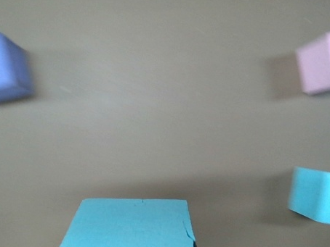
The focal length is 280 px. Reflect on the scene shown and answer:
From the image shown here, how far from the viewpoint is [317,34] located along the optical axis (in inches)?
15.95

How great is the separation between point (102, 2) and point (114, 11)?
0.061 feet

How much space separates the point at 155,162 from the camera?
372mm

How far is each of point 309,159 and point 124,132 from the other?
0.844ft

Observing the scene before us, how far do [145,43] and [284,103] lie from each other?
0.204m

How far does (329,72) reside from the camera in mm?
351

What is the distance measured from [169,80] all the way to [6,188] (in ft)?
0.839

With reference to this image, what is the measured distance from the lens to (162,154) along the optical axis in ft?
1.226

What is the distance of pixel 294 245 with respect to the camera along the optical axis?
1.283 ft

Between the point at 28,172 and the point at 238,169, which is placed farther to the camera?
the point at 238,169

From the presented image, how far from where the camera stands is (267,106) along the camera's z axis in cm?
39.3

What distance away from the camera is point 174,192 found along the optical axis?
0.374 meters

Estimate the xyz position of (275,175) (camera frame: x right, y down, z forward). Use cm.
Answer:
(15.2, 7.3, 39.2)

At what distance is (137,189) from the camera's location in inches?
14.49

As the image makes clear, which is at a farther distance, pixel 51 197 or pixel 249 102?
pixel 249 102

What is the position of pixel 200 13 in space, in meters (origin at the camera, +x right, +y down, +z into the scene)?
(0.046, -0.145, 0.386)

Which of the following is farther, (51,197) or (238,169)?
(238,169)

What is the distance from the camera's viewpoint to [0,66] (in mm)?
294

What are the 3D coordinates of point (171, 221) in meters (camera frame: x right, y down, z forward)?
(0.004, 0.052, 0.147)

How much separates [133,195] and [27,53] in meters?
0.230

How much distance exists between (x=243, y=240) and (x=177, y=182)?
4.85 inches
